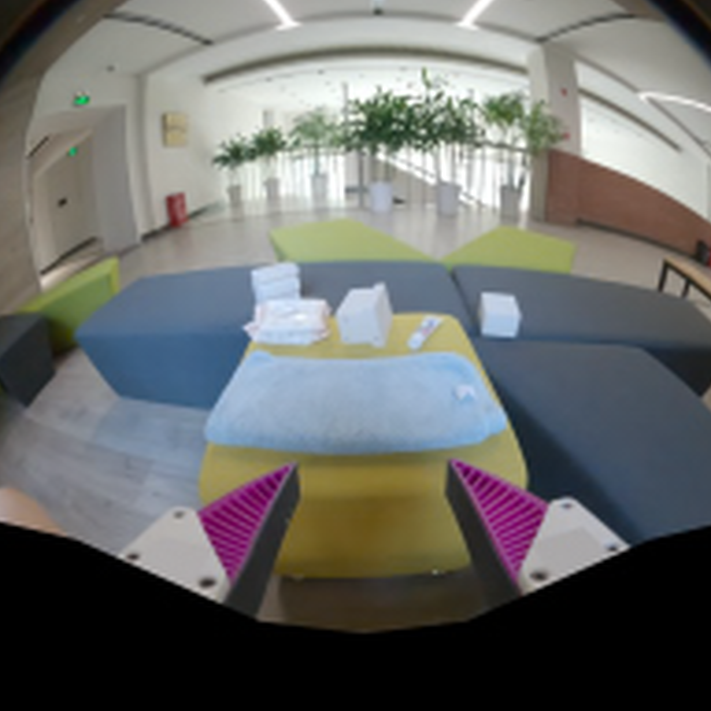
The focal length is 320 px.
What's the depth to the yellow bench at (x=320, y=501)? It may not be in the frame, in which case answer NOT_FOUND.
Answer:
34.7 centimetres
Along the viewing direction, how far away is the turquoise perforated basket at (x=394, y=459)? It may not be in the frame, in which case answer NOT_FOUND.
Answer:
NOT_FOUND
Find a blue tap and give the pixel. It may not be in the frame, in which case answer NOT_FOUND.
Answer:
NOT_FOUND
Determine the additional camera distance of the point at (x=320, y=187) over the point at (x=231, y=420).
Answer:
501.3 centimetres
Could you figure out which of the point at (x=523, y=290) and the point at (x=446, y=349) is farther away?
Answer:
The point at (x=523, y=290)
